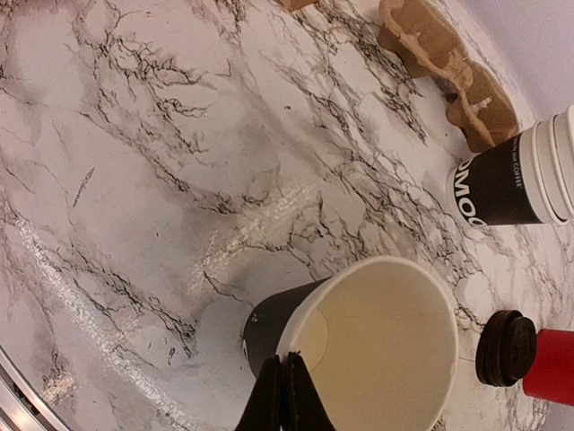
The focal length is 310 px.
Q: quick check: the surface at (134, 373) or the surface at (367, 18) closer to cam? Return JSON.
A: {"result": "surface at (134, 373)"}
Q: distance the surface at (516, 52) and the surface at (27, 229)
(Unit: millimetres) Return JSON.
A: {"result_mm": 682}
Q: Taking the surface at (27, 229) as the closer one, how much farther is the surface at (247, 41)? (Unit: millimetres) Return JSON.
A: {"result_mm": 72}
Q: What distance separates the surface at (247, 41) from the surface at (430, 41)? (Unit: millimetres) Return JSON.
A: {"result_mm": 212}
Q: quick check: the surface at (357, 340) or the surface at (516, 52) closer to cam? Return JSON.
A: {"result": "surface at (357, 340)"}
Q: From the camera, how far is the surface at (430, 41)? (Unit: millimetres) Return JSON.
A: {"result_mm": 286}
